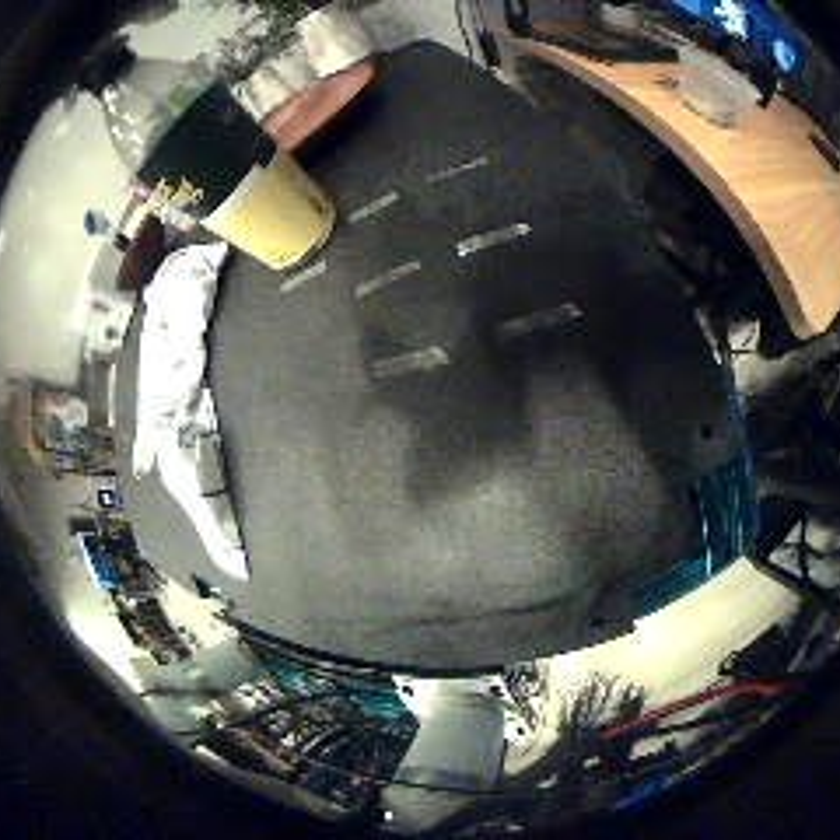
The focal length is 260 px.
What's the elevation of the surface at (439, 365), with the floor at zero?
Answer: 0.000 m
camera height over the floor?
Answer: 0.143 m
